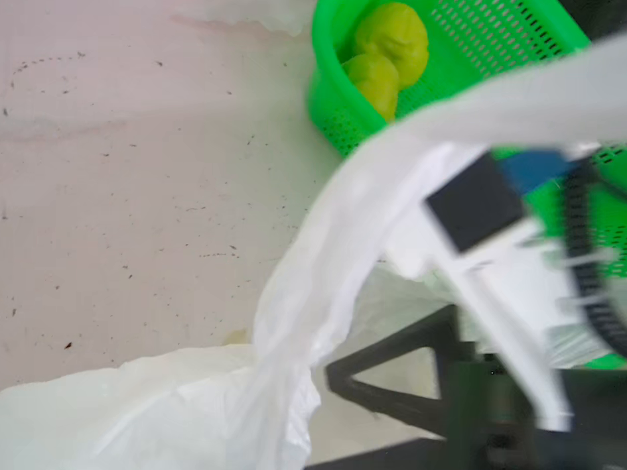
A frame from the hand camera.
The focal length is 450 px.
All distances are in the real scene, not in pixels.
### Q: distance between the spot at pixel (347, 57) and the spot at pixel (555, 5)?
About 20.5 cm apart.

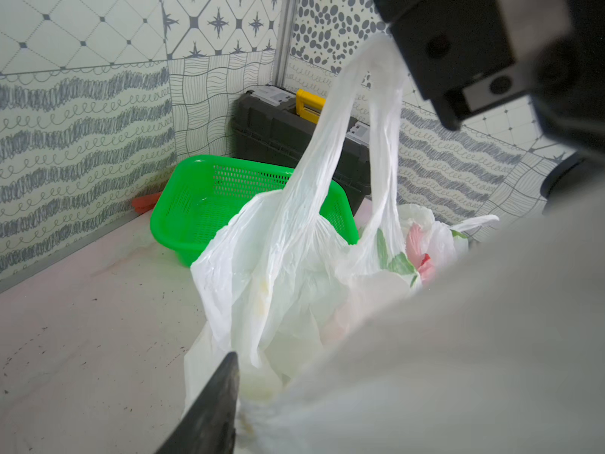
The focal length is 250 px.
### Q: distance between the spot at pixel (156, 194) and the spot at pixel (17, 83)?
About 26.6 cm apart.

